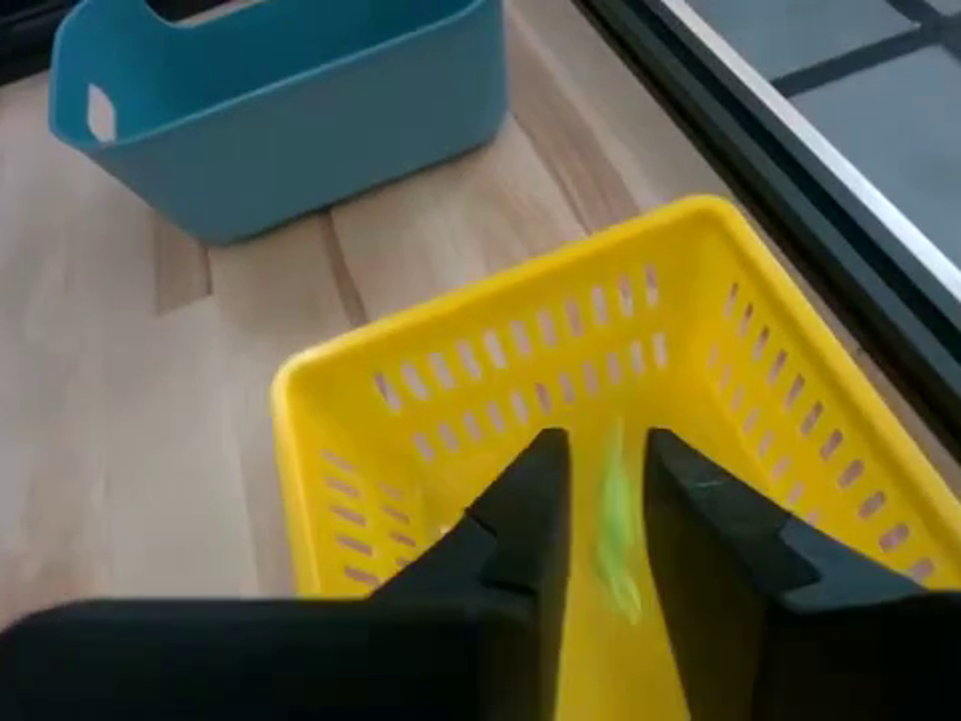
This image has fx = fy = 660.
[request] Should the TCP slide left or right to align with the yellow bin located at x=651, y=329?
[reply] Right, that's it.
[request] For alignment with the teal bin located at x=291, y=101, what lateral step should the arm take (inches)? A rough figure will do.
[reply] I'd say 4 inches to the left.
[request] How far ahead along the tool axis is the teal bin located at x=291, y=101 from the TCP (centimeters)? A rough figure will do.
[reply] Approx. 12 centimeters.
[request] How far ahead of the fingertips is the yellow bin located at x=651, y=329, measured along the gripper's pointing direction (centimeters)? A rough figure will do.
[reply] 7 centimeters along the approach axis.
